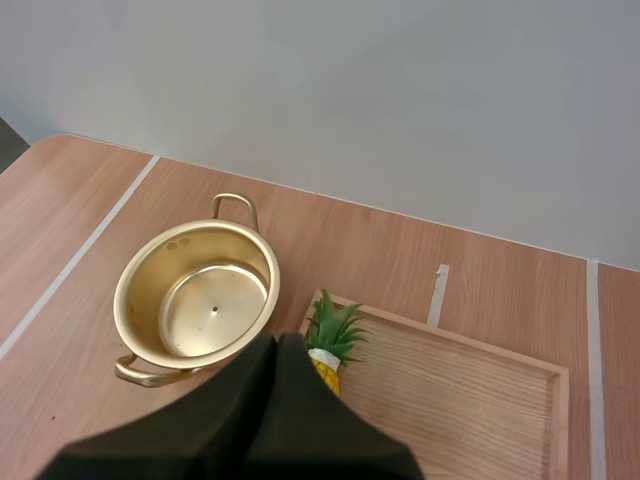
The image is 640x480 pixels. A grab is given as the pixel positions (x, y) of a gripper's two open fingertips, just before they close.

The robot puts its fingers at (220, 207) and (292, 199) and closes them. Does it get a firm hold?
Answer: No

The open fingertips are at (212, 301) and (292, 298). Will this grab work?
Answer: Yes

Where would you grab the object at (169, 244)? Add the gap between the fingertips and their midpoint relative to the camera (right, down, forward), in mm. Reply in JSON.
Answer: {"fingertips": [[211, 293], [278, 250]], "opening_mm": 86, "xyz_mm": [-84, 30, 426]}

